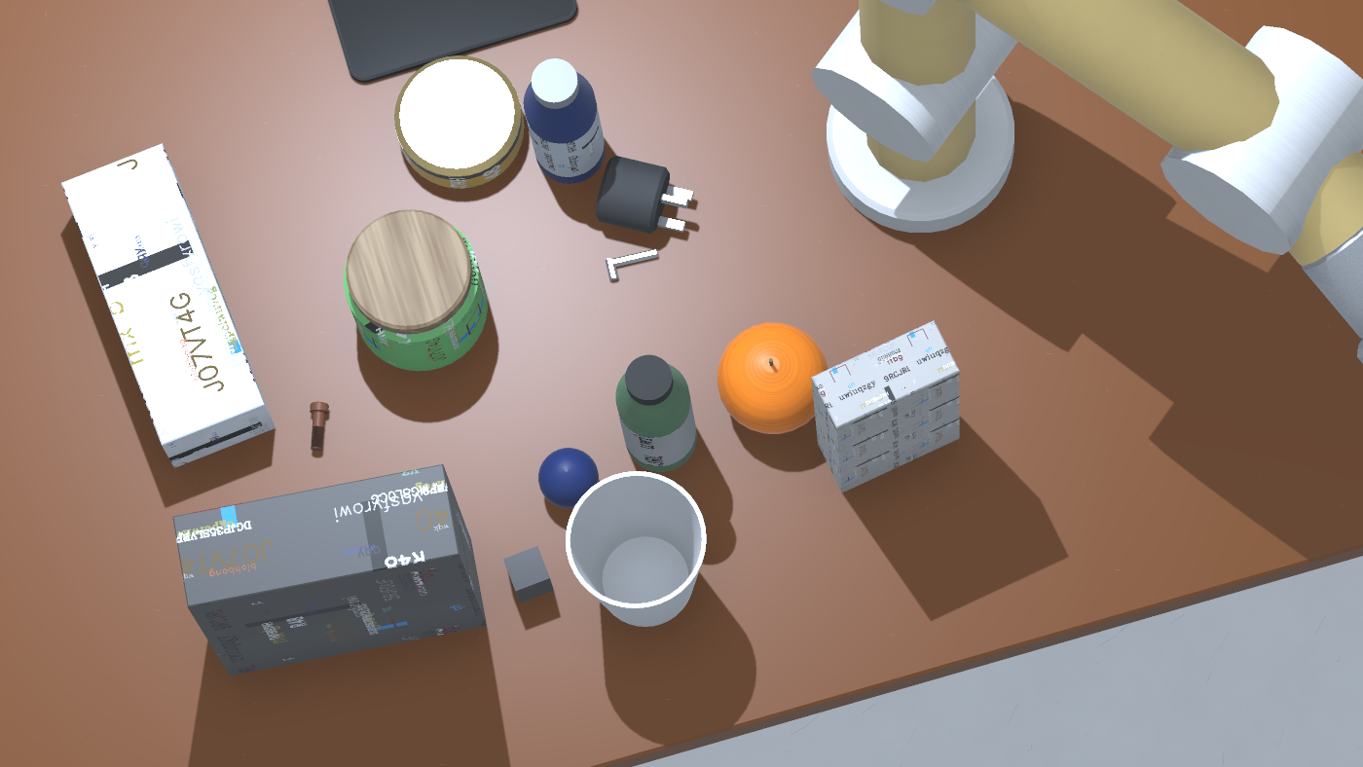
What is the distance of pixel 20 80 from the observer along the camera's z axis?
359.4cm

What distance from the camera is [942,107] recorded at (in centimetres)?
332.6

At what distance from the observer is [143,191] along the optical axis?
3.504 meters

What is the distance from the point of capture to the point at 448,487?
130.31 inches

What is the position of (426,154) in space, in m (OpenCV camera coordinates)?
(-0.170, -0.153, 3.528)

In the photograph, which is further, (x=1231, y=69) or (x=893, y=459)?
(x=893, y=459)

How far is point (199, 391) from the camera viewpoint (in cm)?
346.5

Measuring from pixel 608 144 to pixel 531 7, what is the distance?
109 millimetres

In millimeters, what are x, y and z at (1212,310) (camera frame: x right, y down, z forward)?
(352, -49, 3509)

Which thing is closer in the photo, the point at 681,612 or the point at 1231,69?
the point at 1231,69

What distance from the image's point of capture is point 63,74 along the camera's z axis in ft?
11.790

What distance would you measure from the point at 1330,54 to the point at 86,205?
0.847 m

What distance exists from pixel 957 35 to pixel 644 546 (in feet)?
1.438

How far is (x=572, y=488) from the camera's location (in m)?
3.461

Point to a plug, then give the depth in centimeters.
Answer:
(639, 196), 350.9 centimeters

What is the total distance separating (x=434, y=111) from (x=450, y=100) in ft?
0.042

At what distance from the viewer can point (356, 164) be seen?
11.699 feet

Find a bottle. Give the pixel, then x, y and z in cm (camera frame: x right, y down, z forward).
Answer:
(656, 414), at (-1.6, 2.0, 338.4)
